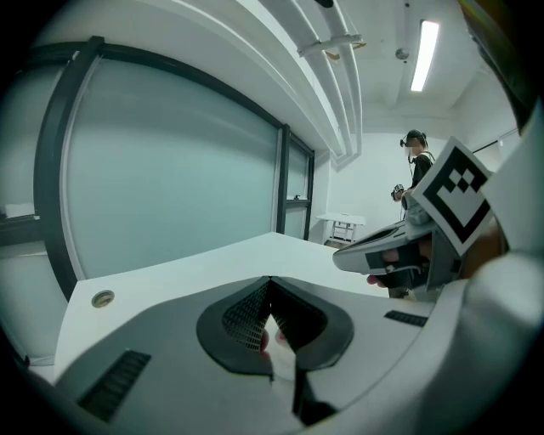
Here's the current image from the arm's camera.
is the camera less than 0.3 m away from pixel (254, 239)
Write 1 for yes and 0 for no.
0
how far behind pixel (180, 130), depth-wise, is pixel (293, 194) in metres?
1.16
What distance is pixel (363, 171) from the camera at in metres?
2.24
